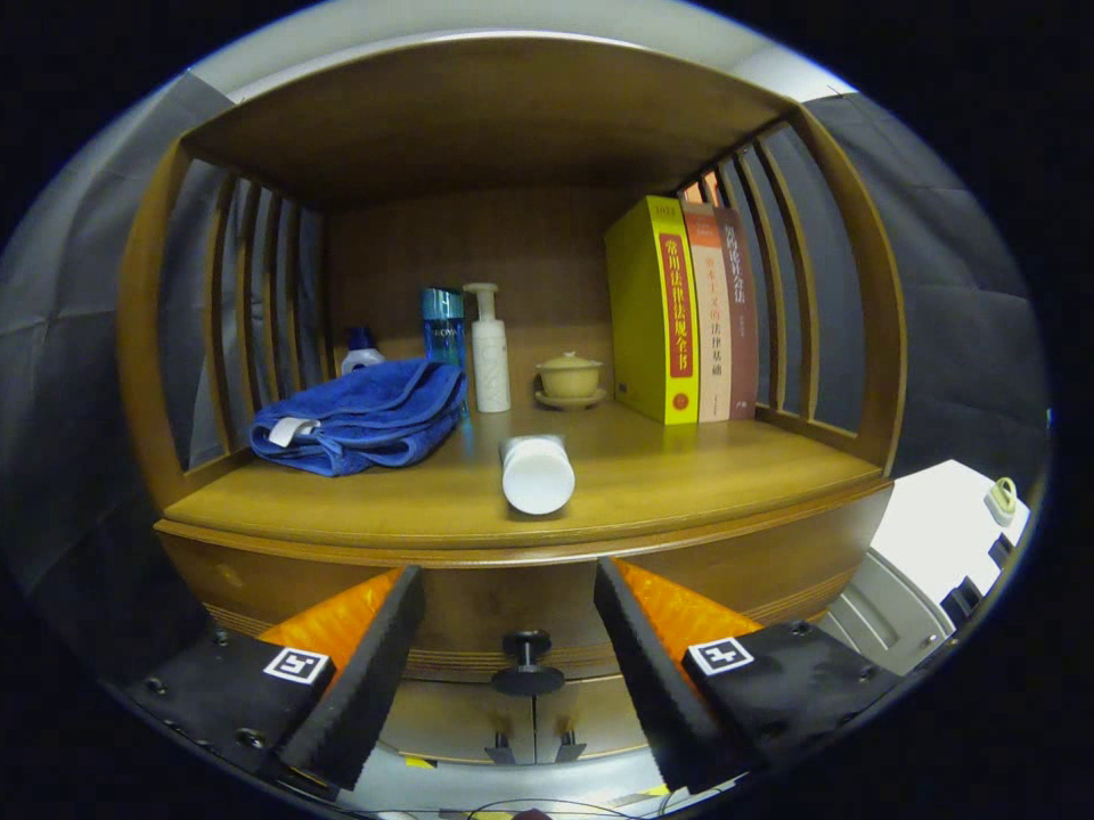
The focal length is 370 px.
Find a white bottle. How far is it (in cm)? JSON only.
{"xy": [536, 474], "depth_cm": 18.2}
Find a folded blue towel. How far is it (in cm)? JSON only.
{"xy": [361, 417], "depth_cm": 27.0}
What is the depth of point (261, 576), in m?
0.17
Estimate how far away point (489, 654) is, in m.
0.18
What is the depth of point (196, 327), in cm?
25.4
